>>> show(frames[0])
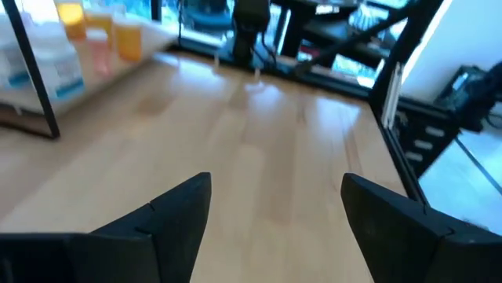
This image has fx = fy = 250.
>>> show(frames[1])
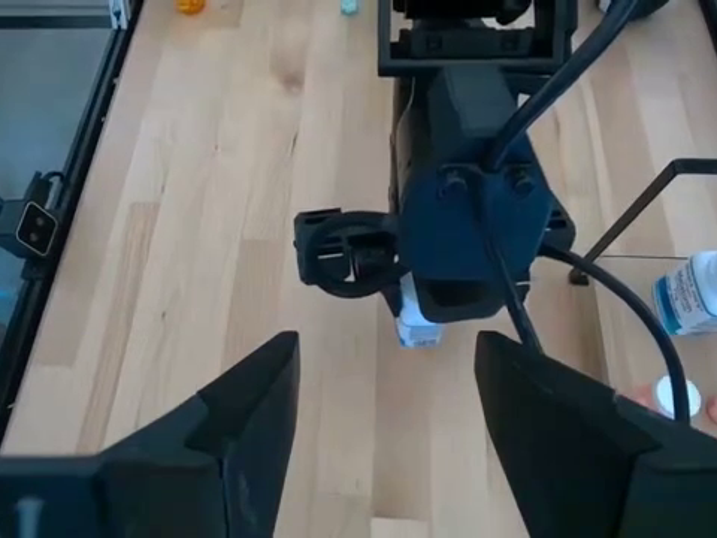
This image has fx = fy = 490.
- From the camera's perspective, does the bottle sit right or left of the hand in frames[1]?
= right
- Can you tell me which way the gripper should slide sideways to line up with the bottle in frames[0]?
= left
